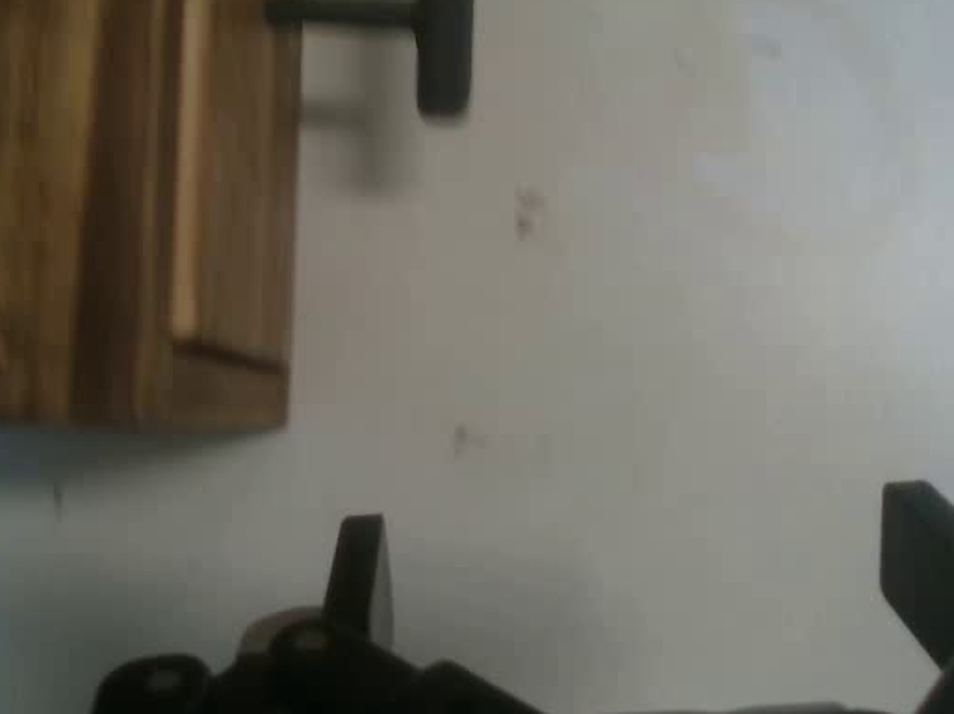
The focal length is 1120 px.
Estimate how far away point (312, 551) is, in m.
0.35
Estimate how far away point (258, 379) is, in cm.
30.7
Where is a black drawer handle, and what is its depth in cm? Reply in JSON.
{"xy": [438, 4], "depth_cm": 28.9}
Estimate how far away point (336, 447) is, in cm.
35.2
